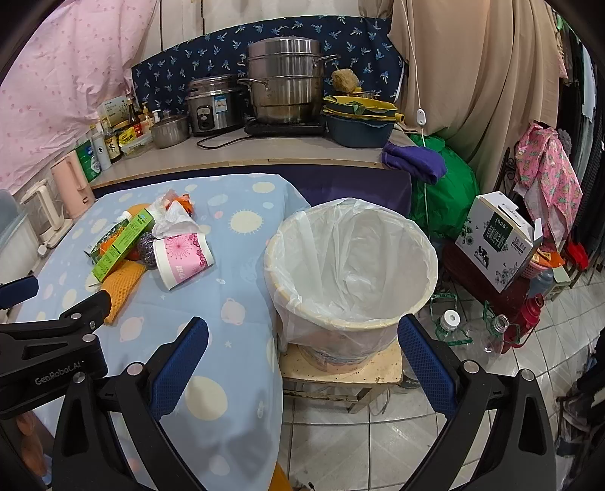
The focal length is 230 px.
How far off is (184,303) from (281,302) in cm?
14.1

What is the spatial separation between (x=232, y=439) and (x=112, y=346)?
21.5cm

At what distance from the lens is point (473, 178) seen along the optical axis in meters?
0.751

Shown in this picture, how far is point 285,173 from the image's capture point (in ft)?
2.218

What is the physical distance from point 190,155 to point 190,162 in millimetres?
83

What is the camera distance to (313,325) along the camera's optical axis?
0.870 feet

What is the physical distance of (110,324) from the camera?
0.834 ft

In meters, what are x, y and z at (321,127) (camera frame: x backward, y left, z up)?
(-0.693, -0.058, 0.419)

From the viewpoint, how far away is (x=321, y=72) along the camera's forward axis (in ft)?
2.027

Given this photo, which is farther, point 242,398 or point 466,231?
point 466,231

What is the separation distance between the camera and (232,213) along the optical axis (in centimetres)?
44.4

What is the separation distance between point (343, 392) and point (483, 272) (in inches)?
25.58

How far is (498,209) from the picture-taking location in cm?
55.3

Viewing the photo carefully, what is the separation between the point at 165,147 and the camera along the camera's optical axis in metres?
0.795

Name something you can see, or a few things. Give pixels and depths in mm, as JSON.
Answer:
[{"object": "cup", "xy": [183, 257], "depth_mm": 306}, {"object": "bin", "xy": [351, 264], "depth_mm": 485}, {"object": "low stool", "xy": [384, 367], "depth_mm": 443}, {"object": "box", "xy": [499, 242], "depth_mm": 554}]

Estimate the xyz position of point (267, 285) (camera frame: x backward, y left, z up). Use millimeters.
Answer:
(-309, 49, -42)

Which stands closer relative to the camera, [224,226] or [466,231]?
[224,226]

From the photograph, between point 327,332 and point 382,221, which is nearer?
point 327,332
